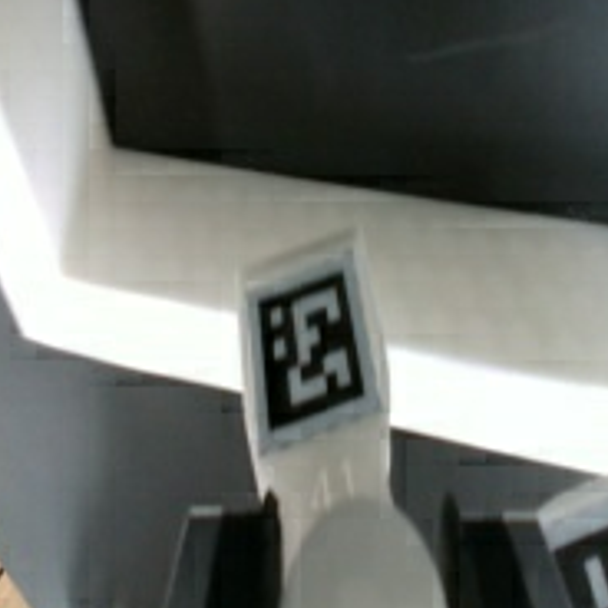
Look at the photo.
Where along the depth axis is the spot at (530, 434), counting from the camera? No need to be exact. -> 0.13 m
I want to know how far the spot at (530, 203) is from the spot at (530, 434). No need to be exact. -> 0.03 m
Looking at this photo, what's the depth of the spot at (411, 332)? No need to be exact. -> 0.13 m
